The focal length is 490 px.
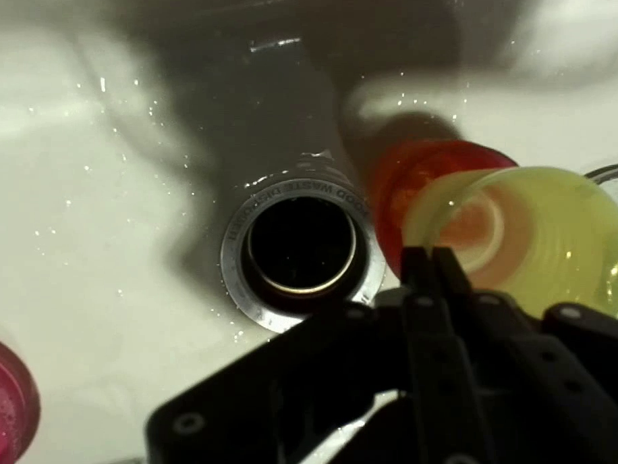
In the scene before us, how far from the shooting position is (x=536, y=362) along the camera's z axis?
93mm

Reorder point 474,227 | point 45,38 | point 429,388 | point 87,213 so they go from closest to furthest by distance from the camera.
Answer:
point 429,388
point 474,227
point 45,38
point 87,213

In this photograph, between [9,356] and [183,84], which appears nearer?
[183,84]

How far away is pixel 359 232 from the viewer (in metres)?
0.344

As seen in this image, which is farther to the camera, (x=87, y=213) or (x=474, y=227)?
(x=87, y=213)

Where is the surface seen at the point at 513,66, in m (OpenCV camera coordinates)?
(0.130, -0.105, 0.308)

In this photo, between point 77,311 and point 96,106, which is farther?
point 77,311

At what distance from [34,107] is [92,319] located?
0.136 meters

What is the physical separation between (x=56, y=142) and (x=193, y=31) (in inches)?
4.15

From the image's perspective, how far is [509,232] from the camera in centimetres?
23.5

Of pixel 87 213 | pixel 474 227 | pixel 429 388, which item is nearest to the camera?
pixel 429 388

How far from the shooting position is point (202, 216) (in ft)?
1.065

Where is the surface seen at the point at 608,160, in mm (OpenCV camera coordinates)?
(202, -48, 324)

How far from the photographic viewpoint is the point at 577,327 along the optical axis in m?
0.112

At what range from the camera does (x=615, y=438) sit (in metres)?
0.071

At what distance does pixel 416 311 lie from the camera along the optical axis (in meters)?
0.121

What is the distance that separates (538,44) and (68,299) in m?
0.342

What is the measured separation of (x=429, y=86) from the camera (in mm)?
310

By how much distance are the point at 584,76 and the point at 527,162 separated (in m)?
0.064

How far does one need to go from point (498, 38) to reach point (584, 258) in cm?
16.6

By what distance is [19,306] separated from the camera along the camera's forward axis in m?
0.327

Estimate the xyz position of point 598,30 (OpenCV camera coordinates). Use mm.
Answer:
(182, -127, 302)
